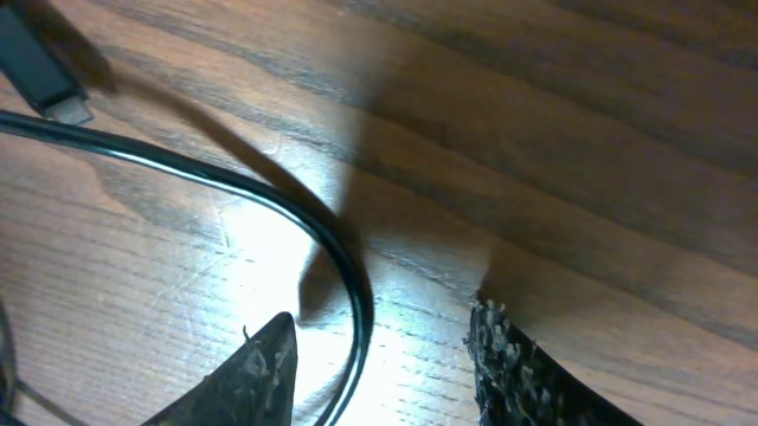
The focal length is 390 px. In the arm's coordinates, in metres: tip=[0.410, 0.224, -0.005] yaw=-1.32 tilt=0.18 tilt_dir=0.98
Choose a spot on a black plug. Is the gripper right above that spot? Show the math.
Black plug: at (51, 90)
Spot straight below the gripper: (377, 339)
Offset right in the picture: about -0.072 m
Offset up in the picture: about 0.062 m
Picture right, in the arm's axes = (cos(yaw), sin(yaw)) = (cos(-1.32), sin(-1.32)) = (0.248, -0.969)
Picture up, in the arm's axes = (-sin(yaw), cos(yaw)) = (0.969, 0.248)
Move = offset right * picture right + offset up * picture up = -0.072 * (0.248, -0.969) + 0.062 * (0.969, 0.248) = (0.042, 0.085) m
New position = tip + move = (0.410, 0.224) + (0.042, 0.085) = (0.452, 0.309) m
Distance to move = sqrt(0.042^2 + 0.085^2) = 0.095 m
Lined up (within 0.02 m)? 0.095 >= 0.02, so no
